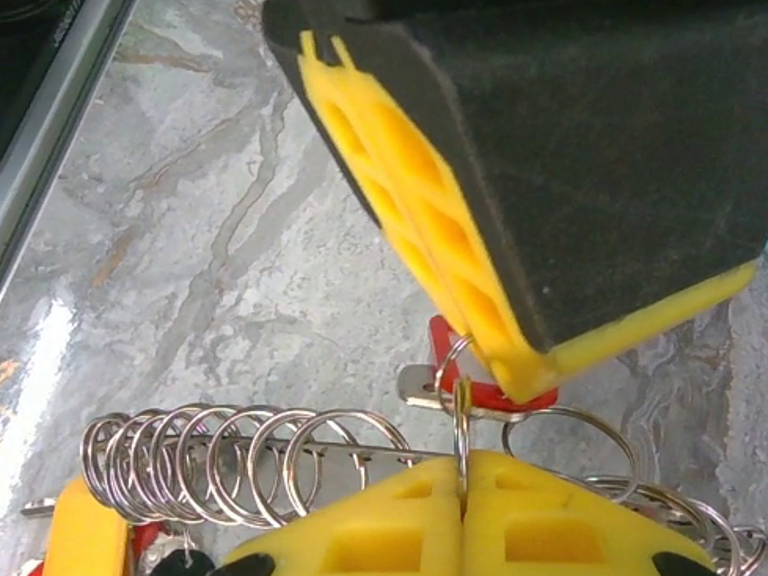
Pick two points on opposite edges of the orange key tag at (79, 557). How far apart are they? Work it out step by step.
True size ≈ 2.2 cm
Edge pixels: (47, 552), (124, 564)
Apparent size = √((124 − 47)² + (564 − 552)²) = 78 px
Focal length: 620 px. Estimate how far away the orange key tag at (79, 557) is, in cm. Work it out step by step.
Distance = focal length × true size ÷ apparent size = 620 × 2.2 ÷ 78 = 17.5 cm
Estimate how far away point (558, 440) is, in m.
0.26
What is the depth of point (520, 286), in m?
0.06
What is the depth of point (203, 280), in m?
0.25
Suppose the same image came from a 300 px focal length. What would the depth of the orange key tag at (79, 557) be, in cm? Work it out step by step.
Distance = focal length × true size ÷ apparent size = 300 × 2.2 ÷ 78 = 8.5 cm
